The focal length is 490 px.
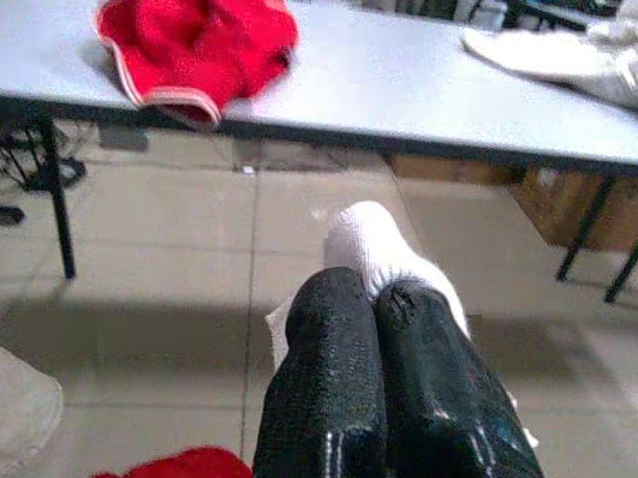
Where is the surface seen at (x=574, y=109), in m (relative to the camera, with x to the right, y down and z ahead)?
(0.294, -0.148, 0.555)

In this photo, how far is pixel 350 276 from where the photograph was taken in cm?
8.4

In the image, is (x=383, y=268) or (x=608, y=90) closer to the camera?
(x=383, y=268)

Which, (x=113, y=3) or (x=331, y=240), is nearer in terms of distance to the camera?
(x=331, y=240)

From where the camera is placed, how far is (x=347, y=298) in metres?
0.076

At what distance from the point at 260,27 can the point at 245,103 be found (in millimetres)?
100

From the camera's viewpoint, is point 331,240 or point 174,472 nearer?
point 331,240

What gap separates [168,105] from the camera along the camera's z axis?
1.238 ft

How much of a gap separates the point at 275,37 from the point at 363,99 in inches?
4.19

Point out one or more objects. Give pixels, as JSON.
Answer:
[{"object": "white garment", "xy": [382, 251]}]

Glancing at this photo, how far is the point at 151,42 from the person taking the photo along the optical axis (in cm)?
42.4

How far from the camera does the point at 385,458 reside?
60mm

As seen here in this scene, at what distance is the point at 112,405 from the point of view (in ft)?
3.203

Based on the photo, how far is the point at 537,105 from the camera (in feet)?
1.796

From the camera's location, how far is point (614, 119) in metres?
0.544

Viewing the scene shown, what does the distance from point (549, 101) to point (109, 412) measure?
3.073ft

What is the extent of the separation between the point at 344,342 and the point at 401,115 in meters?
0.410

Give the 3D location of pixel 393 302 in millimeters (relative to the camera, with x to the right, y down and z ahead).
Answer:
(12, 10, 80)
